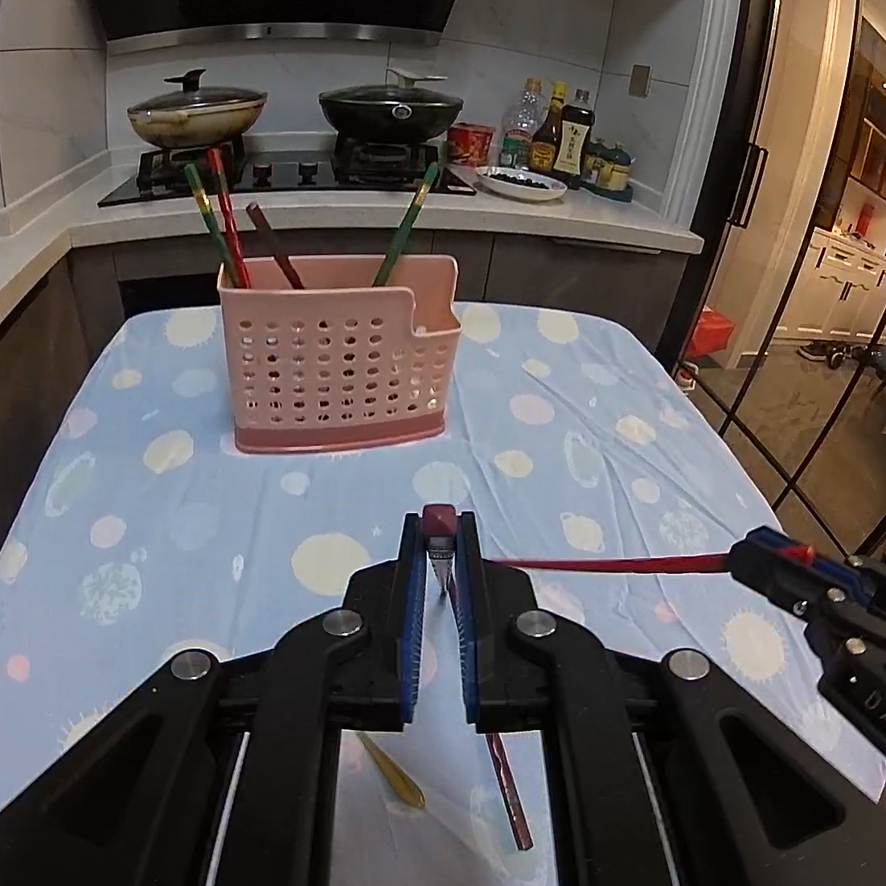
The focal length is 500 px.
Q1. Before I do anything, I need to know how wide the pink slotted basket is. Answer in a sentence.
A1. The span of the pink slotted basket from edge to edge is 17.9 centimeters.

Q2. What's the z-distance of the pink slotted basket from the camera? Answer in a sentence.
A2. The camera is separated from the pink slotted basket by 36.1 centimeters.

